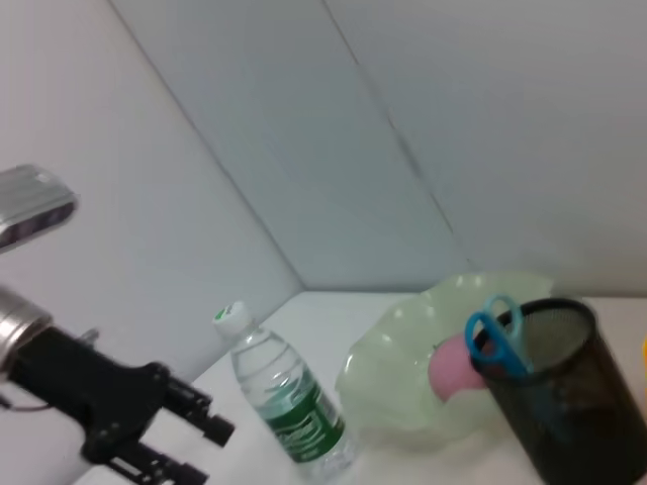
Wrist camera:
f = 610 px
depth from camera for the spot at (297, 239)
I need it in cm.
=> About 96.3 cm
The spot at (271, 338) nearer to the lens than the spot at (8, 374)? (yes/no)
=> No
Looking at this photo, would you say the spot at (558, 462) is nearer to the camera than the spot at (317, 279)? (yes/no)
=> Yes
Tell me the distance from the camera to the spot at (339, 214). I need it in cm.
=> About 83.3 cm
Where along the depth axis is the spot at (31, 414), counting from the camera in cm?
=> About 85.4 cm
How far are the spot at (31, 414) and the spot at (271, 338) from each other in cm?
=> About 50.7 cm
